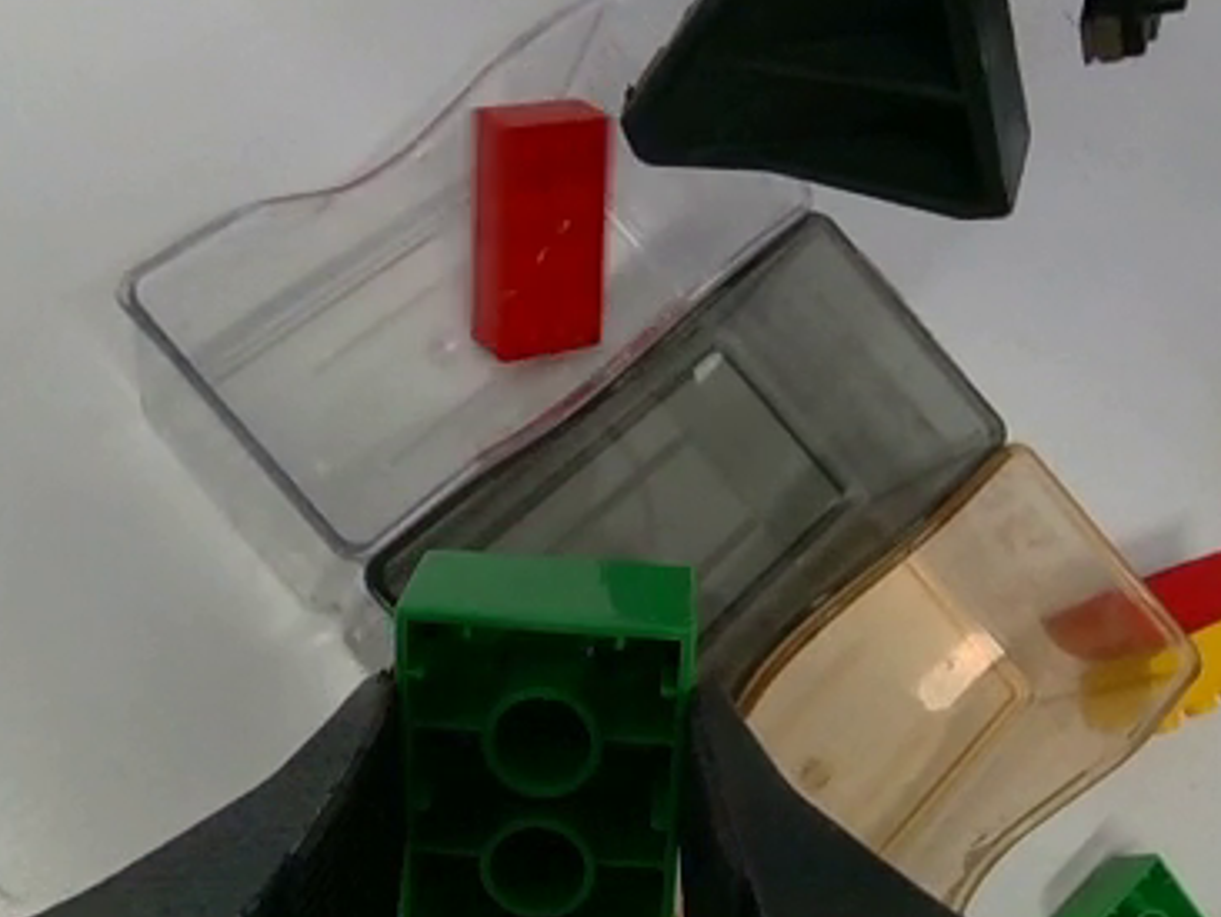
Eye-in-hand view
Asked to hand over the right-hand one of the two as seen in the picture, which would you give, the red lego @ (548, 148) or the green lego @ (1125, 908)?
the green lego
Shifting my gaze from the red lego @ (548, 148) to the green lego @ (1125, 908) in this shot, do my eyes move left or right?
right
